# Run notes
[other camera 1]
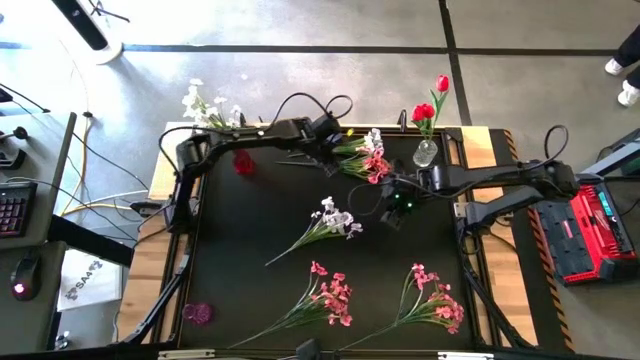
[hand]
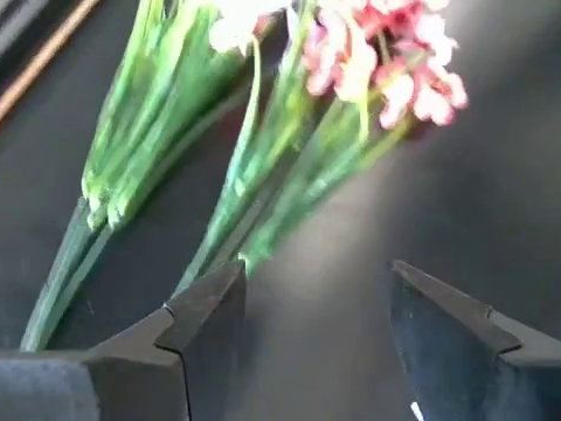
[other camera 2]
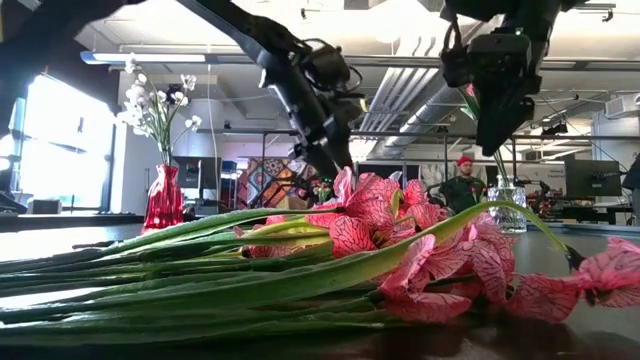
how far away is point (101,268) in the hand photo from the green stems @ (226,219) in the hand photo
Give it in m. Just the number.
0.065
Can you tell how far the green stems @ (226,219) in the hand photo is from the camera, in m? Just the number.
0.185
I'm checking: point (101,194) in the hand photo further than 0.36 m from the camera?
nope
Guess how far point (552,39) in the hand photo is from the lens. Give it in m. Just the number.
0.253
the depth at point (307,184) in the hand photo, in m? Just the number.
0.190
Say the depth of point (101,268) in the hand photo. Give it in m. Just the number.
0.183
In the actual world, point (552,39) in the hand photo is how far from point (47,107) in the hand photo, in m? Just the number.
0.316
